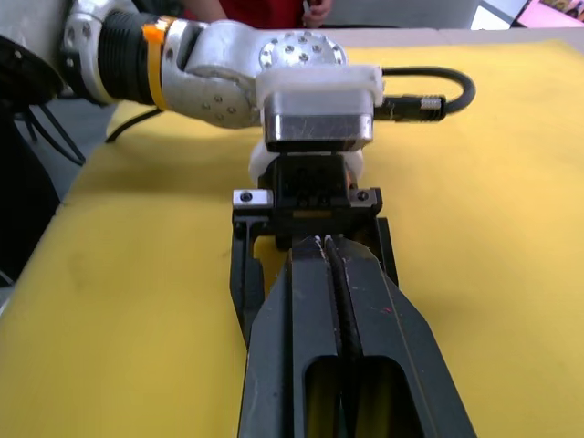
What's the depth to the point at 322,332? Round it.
0.06 m.
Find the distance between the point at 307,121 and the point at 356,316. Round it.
0.10 m.
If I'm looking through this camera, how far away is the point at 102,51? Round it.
0.21 m.
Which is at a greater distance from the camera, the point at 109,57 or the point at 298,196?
The point at 109,57.
